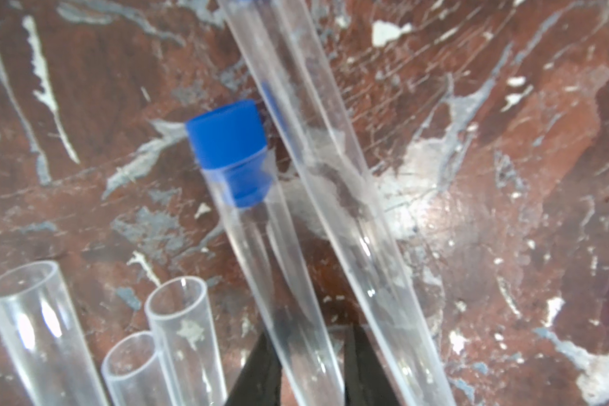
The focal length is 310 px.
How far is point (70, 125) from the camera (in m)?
0.076
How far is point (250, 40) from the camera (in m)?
0.068
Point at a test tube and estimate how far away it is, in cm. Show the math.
Position in the image: (178, 308)
Endpoints: (162, 366), (219, 355)
Size in the image = √((219 − 162)² + (366 − 355)²) = 58 px
Real size ≈ 1.8 cm
Depth = focal length × real size / size in the image = 310 × 1.8 / 58 = 9.6 cm
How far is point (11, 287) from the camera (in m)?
0.089
